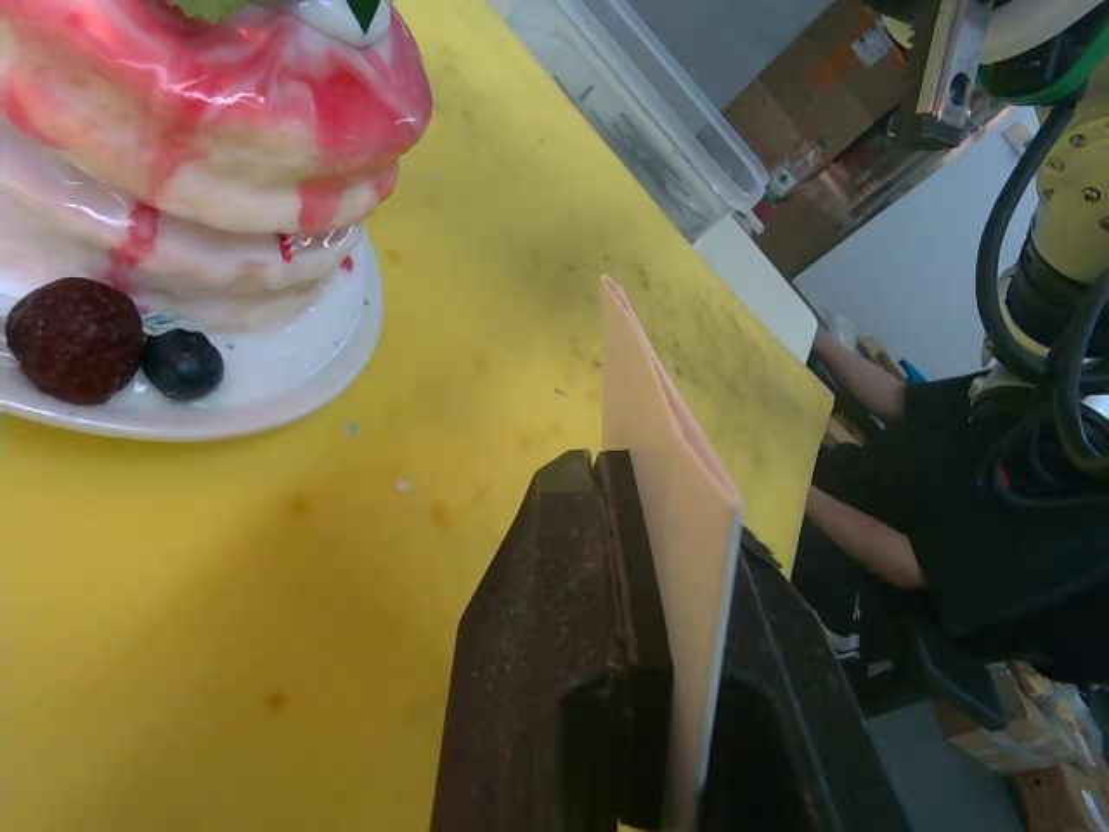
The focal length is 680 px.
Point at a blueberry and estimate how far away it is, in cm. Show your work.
Location: (182, 364)
Opposite edges: (182, 330), (182, 399)
Apparent size = 399 - 330 = 69 px
Real size ≈ 1.2 cm
Distance = focal length * real size / apparent size = 680 * 1.2 / 69 = 11.8 cm
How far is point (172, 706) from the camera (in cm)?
10.5
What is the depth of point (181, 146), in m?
0.099
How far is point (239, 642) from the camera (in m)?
0.117
